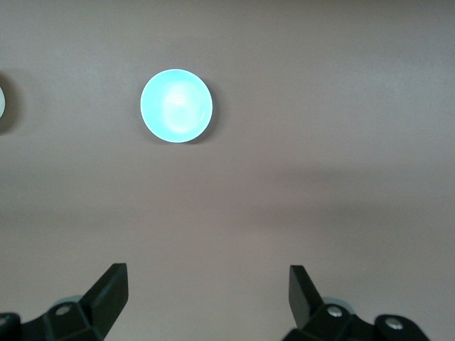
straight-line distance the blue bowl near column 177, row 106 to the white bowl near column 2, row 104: 31 centimetres
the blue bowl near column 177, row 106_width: 12 centimetres
